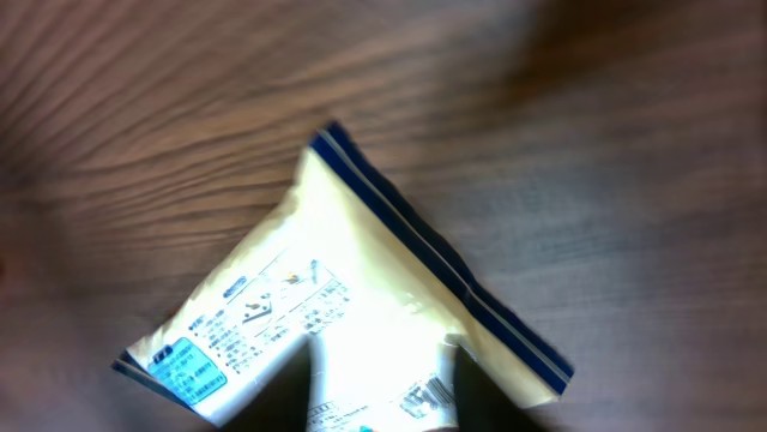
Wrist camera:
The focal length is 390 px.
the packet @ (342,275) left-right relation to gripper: left
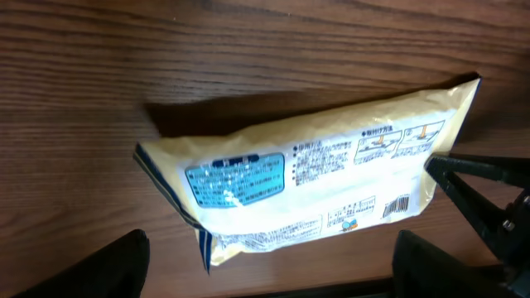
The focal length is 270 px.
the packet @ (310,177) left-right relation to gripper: right
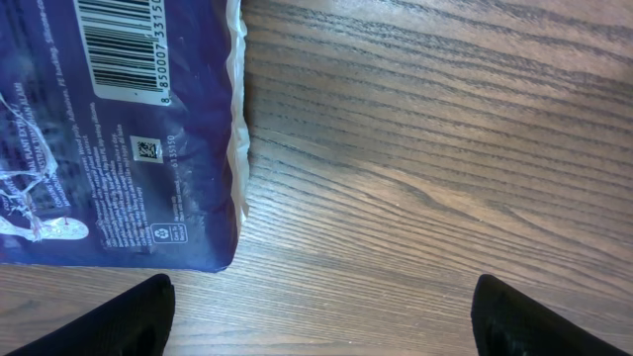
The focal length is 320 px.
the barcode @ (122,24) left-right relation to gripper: left
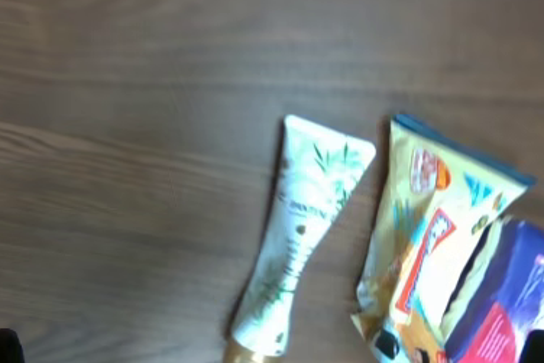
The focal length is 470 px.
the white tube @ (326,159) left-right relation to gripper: right
